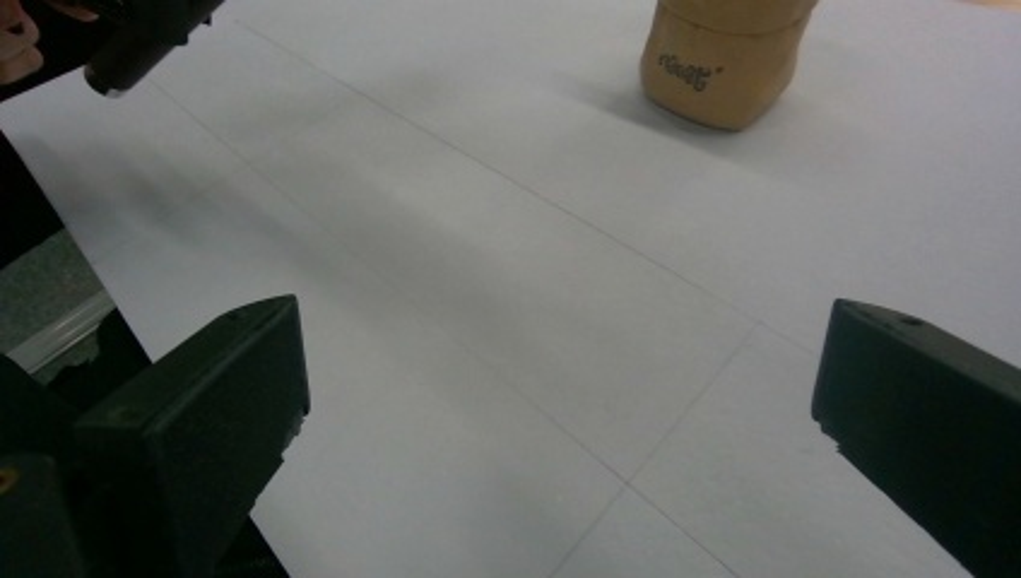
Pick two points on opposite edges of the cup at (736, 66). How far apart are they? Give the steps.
True span ≈ 8.1 cm
Endpoints: (641, 66), (795, 66)
Span in pixels = 795 − 641 = 154 px
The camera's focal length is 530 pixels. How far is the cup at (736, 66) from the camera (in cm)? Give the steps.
Distance = focal length × true span ÷ span in pixels = 530 × 8.1 ÷ 154 = 27.9 cm
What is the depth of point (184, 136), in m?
0.37
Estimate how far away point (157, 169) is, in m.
0.35
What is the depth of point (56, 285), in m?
1.22
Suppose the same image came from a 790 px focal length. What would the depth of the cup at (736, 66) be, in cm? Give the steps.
Distance = focal length × true span ÷ span in pixels = 790 × 8.1 ÷ 154 = 41.6 cm
